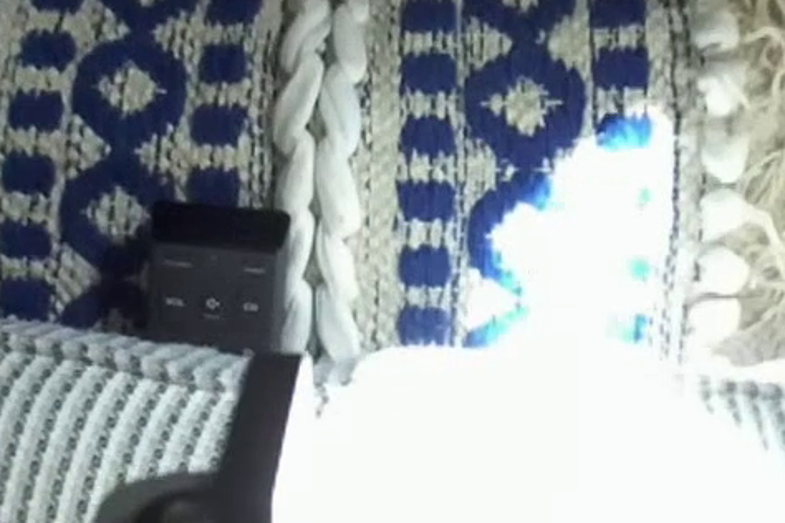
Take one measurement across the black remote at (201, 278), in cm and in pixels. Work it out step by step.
Physical span ~ 5.0 cm
Opposite edges: (136, 278), (287, 278)
Apparent span = 287 - 136 = 151 px
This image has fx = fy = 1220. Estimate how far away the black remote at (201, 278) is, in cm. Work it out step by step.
Depth = focal length * physical span / apparent span = 1220 * 5.0 / 151 = 40.4 cm
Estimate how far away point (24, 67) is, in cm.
42.6
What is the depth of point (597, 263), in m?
0.411
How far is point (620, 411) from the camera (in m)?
0.317
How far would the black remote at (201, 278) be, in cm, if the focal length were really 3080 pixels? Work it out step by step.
Depth = focal length * physical span / apparent span = 3080 * 5.0 / 151 = 102.0 cm
